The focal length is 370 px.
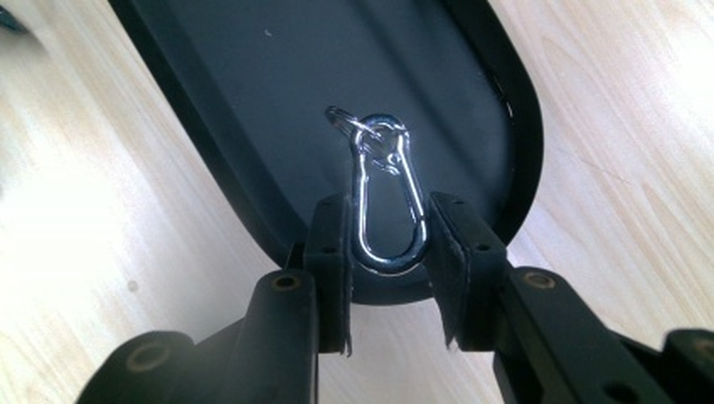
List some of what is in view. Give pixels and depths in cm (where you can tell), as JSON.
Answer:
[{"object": "small ring", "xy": [344, 120]}, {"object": "black tray", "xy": [219, 160], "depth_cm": 20.2}, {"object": "shiny metal clip", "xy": [386, 197], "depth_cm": 20.2}]

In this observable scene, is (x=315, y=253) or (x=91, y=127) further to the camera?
(x=91, y=127)

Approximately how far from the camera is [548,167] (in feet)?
0.675

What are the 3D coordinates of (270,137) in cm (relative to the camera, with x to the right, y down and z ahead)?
(-4.8, -3.6, 20.2)

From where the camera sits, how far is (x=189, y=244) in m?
0.204

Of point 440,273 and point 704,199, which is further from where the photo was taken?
point 704,199

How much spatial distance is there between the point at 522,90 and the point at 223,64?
0.159m

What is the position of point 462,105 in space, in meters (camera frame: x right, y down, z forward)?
(0.058, -0.053, 0.201)

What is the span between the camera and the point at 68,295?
20.4cm

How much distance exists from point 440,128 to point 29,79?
233 mm

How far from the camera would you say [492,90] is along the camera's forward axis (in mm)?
200

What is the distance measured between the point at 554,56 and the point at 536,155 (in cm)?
7.0

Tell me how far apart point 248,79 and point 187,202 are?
0.076 m

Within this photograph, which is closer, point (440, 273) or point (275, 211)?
point (440, 273)

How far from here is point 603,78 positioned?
0.670ft

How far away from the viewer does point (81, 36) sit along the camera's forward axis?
0.672 ft

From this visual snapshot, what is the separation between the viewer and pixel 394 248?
0.201 m

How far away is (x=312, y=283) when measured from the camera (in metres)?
0.071
